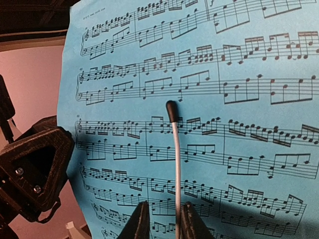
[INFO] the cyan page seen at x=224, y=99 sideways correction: Right 2.9 cm.
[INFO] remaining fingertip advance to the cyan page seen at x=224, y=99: 1.3 cm.
